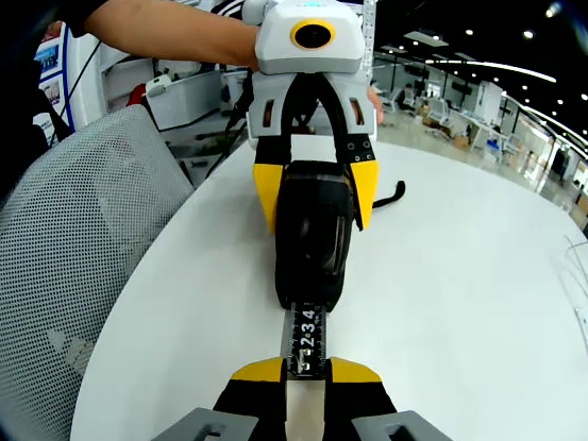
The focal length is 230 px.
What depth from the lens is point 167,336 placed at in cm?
13.2

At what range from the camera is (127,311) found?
0.144 m

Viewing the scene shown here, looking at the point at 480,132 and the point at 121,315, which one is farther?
the point at 480,132

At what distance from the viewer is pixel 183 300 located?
15.8 cm

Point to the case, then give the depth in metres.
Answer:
[312,233], 0.125 metres

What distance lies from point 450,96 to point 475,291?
588.7 centimetres

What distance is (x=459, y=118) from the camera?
9.800 feet

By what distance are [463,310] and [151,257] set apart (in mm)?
296

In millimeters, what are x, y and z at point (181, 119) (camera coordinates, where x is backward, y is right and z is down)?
(-1092, -649, -597)

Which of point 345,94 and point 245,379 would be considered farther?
point 345,94

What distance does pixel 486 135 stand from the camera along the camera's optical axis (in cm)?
275.5

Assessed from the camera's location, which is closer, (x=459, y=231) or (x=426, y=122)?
(x=459, y=231)

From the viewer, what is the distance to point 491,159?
262.5cm

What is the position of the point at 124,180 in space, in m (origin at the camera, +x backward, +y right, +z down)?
(-0.211, -0.201, -0.054)

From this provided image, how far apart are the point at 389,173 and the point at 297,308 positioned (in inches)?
10.74

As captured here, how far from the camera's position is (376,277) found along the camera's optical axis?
0.568ft

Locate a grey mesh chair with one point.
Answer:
(65,285)

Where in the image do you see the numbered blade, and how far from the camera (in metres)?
[306, 341], 0.121 metres

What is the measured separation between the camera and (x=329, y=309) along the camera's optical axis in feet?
0.475

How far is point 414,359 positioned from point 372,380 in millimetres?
74
